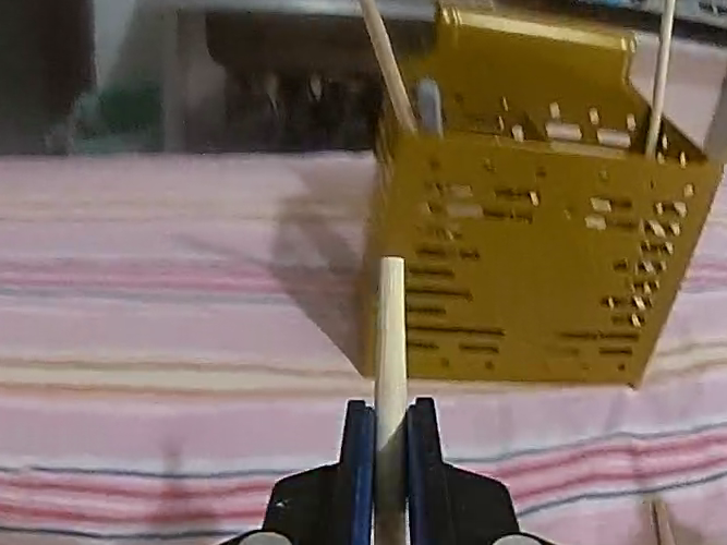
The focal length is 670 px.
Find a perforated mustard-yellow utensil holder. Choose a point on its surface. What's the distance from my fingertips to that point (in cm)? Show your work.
Where the fingertips would meet: pixel (386, 430), depth ≈ 13.1 cm
Perforated mustard-yellow utensil holder: pixel (548, 243), depth ≈ 29.0 cm
Forward = object depth - fingertip depth = 29.0 - 13.1 = 15.9 cm
Right of the fingertips ≈ 7.1 cm
Down from the fingertips ≈ -4.0 cm
Distance = √(forward² + right² + down²) = √(15.9² + 7.1² + (-4.0)²) = 17.9 cm
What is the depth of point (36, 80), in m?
1.469
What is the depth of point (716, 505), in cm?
27.5
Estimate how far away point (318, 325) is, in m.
0.350
